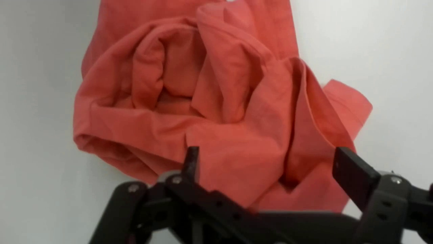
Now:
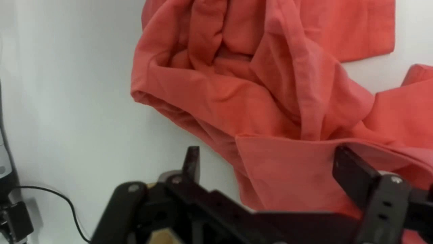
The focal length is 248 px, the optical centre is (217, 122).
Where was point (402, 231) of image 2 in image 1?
on the gripper
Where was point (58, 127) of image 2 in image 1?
out of view
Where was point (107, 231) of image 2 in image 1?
on the gripper
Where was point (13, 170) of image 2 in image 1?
out of view
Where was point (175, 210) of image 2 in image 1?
on the gripper
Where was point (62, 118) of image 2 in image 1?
out of view
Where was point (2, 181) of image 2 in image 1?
out of view
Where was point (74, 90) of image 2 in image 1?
[16, 152]
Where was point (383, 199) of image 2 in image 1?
on the gripper
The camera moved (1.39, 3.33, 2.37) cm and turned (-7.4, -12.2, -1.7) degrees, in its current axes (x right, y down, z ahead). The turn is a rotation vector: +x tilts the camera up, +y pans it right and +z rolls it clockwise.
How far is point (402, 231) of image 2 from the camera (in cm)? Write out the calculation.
Match in image 1: it moves with the camera, so can't triangulate
Depth by eye ≈ 7.8 cm
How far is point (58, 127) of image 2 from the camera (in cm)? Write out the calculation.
Match in image 1: out of view, so can't triangulate
Depth by eye ≈ 39.8 cm
